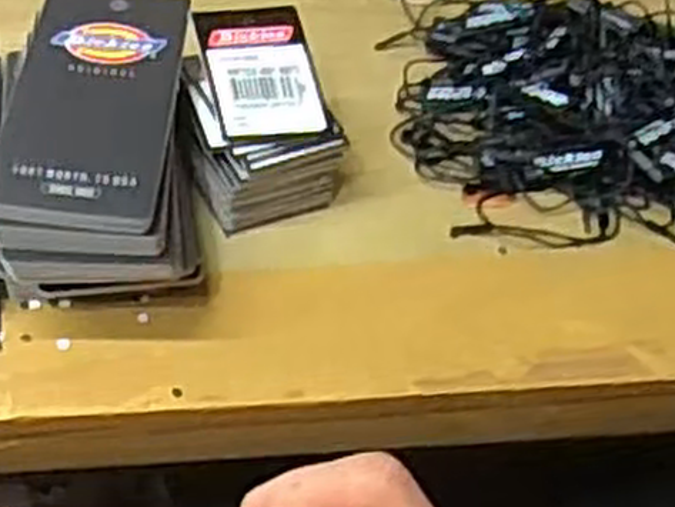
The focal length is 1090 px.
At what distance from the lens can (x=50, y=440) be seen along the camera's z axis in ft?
1.006

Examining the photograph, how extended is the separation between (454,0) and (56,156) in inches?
8.37

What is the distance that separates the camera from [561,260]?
1.217ft

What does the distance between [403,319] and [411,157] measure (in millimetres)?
72

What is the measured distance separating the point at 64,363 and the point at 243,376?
0.173 feet

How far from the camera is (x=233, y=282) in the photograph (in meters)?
0.344

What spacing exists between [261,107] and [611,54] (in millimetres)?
136

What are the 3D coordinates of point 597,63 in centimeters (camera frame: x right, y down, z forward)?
(8.9, -6.7, 41.2)

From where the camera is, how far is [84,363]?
313 millimetres

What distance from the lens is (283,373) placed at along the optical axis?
1.055 ft

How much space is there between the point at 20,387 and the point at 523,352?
151 mm

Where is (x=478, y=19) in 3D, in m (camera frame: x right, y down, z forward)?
(0.050, -0.088, 0.428)

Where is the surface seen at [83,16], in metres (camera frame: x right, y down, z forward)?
(-0.085, -0.080, 0.357)

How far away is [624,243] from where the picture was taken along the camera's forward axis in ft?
1.247

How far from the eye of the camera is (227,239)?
356 mm

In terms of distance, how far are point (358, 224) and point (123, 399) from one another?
10.4cm

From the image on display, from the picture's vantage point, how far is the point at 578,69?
412 mm

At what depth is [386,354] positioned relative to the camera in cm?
33.2
